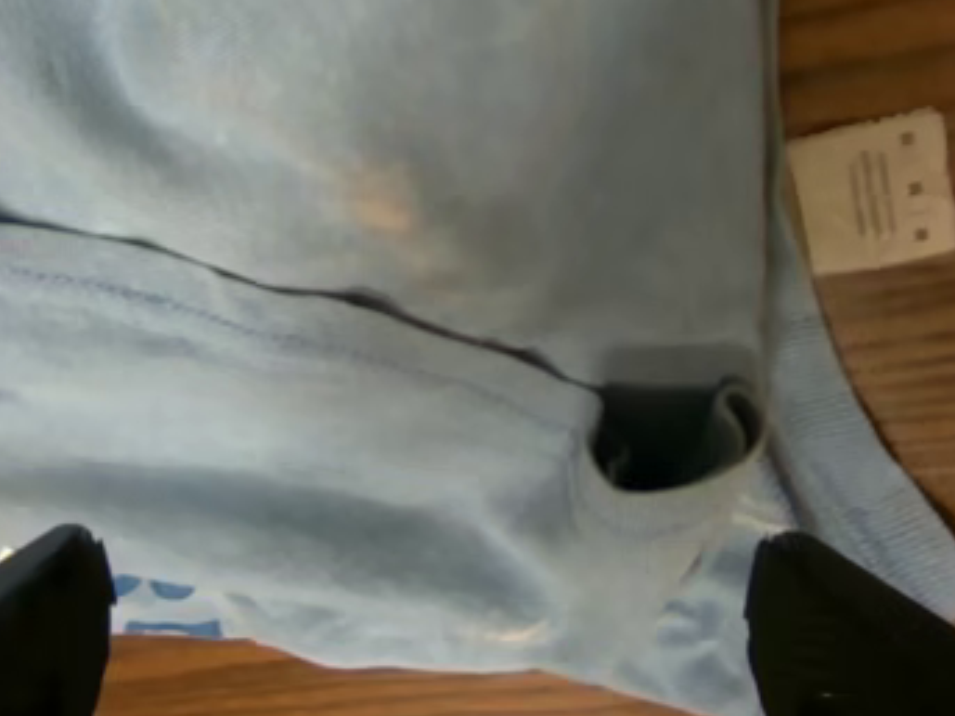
Distance of the small white label located at (870,168) from the gripper fingertips? Answer in a sentence. Answer: The gap is 9.9 centimeters.
